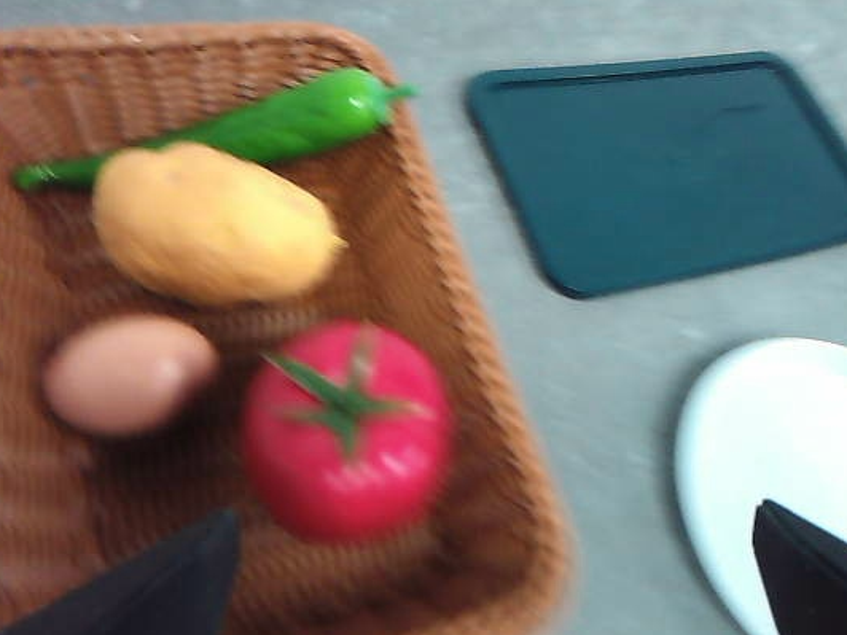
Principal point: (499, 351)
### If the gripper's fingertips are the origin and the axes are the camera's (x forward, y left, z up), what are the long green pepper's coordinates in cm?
(20.8, 11.4, 12.9)

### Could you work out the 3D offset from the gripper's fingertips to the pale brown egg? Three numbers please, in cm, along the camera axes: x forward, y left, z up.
(14.9, 13.9, 2.1)

